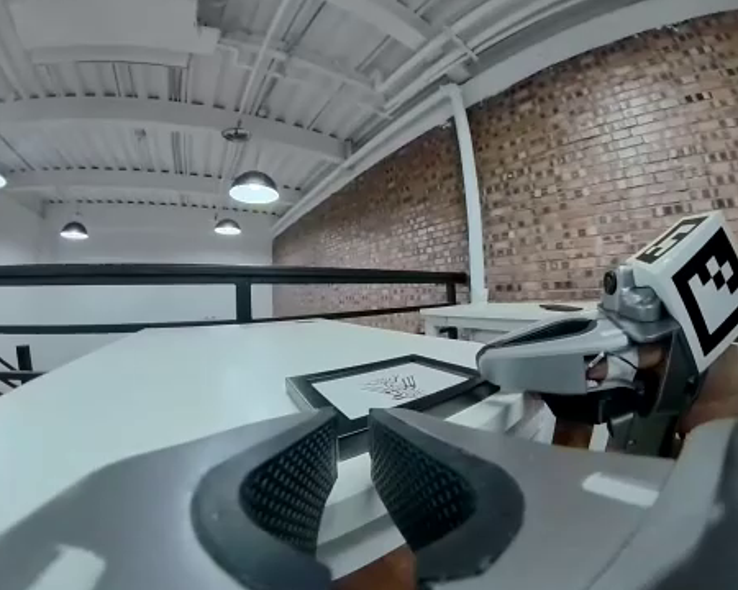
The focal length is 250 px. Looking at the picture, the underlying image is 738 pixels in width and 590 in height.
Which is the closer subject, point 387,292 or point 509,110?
point 509,110

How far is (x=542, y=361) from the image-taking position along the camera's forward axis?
13.8 cm

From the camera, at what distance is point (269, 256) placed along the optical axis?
18.595ft

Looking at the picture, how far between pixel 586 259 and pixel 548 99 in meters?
1.158

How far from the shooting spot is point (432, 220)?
2.197 meters

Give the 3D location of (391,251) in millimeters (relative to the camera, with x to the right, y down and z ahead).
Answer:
(243, -475, 2669)

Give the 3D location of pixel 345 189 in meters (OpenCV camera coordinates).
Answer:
(-0.335, -1.527, 3.379)

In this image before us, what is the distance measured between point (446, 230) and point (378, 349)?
6.273ft

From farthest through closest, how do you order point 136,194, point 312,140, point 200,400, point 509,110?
point 136,194
point 312,140
point 509,110
point 200,400

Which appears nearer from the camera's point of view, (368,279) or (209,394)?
(209,394)

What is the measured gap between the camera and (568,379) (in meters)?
0.128

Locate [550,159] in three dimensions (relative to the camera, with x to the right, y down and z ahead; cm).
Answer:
(122.5, -90.0, 133.4)

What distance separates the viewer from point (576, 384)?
124 millimetres

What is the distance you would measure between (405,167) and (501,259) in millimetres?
1430

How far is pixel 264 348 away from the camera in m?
0.427

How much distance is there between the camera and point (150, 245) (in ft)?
13.514

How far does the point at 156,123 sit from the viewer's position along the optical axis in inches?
70.20

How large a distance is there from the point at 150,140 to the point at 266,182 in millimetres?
2237

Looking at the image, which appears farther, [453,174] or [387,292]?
[387,292]

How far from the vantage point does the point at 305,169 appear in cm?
402.4

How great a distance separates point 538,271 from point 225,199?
538.6 cm

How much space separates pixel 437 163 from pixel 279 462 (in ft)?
8.156

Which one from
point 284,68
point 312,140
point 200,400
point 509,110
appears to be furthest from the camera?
point 312,140
